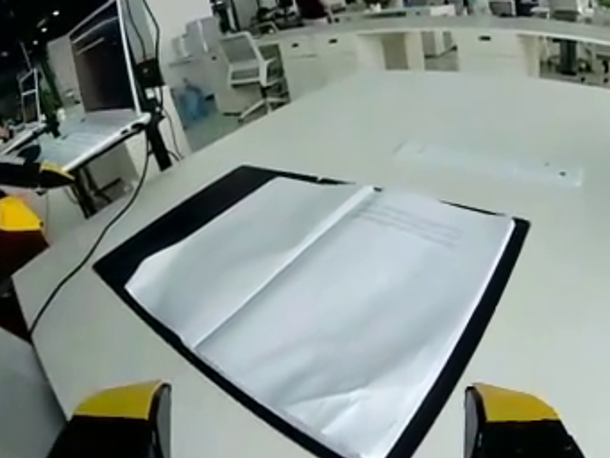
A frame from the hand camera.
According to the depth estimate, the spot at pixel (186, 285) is 397mm from the camera.
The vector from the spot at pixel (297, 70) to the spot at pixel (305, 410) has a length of 3053mm.
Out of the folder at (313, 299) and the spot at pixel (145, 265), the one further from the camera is the spot at pixel (145, 265).
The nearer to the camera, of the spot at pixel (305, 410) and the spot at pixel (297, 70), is the spot at pixel (305, 410).
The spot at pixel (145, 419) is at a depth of 80mm.
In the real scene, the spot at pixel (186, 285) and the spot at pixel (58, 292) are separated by 230mm, point to point.
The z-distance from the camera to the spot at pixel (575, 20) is 2936mm.
